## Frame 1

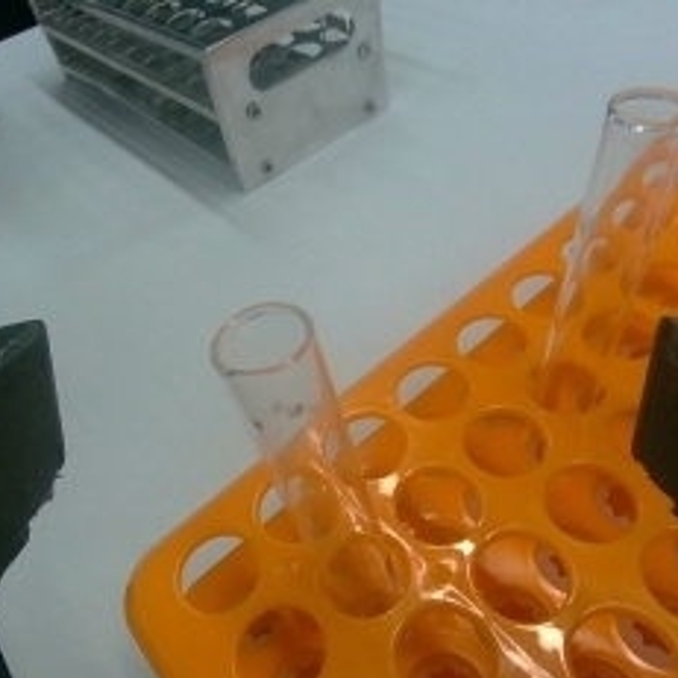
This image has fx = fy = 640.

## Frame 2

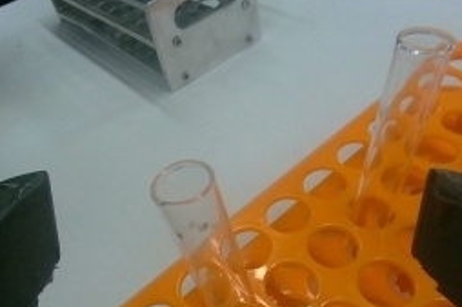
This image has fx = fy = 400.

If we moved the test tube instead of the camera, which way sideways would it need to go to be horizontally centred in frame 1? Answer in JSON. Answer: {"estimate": "left"}
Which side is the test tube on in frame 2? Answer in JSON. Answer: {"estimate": "right"}
